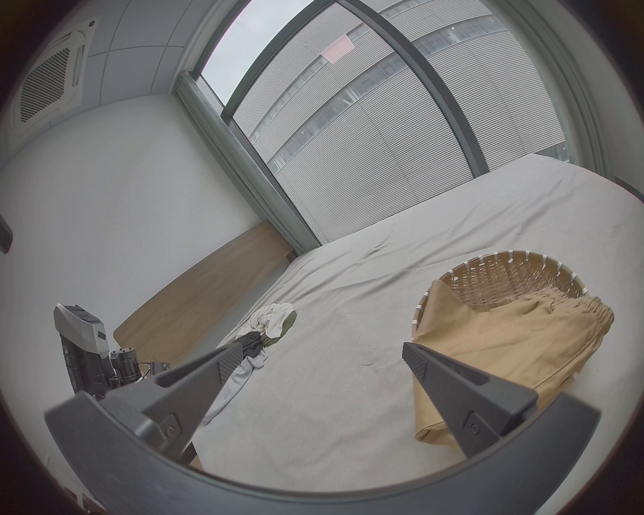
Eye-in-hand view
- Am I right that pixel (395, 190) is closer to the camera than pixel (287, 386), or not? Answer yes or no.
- no
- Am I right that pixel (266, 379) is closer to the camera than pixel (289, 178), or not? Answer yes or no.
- yes
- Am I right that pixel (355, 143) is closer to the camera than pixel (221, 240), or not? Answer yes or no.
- yes
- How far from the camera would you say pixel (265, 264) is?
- 140.7 cm
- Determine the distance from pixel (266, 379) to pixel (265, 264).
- 104.4 cm
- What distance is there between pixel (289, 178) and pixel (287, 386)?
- 146.2 cm
